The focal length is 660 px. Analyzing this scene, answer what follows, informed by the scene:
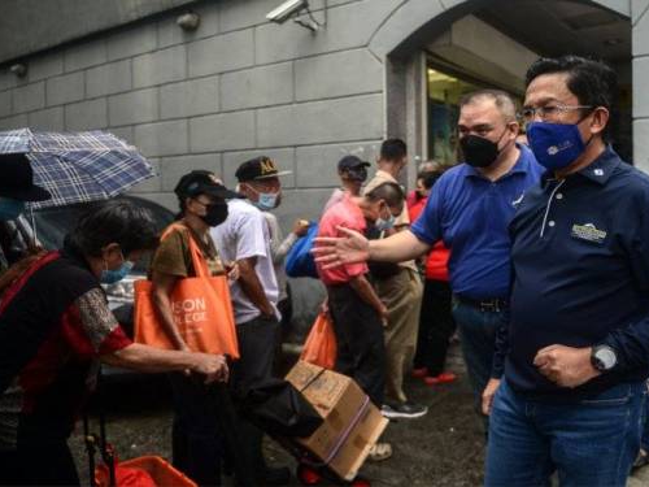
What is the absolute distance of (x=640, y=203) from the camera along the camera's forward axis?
78.1 inches

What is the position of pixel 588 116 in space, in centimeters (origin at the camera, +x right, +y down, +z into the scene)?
(88, -42, 217)

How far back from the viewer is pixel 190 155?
8319 mm

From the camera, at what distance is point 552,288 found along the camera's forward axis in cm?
209

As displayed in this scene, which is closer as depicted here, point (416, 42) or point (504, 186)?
point (504, 186)

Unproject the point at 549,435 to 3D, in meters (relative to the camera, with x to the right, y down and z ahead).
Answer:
(0.75, 0.64, 2.17)

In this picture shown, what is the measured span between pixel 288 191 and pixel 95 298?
5.09 metres

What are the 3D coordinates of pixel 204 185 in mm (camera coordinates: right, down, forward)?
(-640, -311, 3536)

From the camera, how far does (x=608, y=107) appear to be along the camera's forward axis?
7.20 feet

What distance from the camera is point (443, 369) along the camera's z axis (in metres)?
5.89

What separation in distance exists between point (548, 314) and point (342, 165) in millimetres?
3392

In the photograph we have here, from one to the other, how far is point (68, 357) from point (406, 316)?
3.18 m

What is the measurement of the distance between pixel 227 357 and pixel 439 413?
2.34 metres

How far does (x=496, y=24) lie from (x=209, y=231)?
6075mm

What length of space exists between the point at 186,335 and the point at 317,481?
1328 millimetres

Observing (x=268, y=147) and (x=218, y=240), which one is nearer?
(x=218, y=240)

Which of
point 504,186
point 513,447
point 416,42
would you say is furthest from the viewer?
point 416,42

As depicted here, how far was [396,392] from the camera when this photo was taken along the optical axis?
16.9 ft

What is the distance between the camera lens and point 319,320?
4616 mm

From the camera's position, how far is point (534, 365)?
2.15 metres

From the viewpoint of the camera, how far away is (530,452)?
2.25 m

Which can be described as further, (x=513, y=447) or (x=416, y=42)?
(x=416, y=42)

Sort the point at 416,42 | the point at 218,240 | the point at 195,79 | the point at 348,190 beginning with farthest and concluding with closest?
the point at 195,79 → the point at 416,42 → the point at 348,190 → the point at 218,240
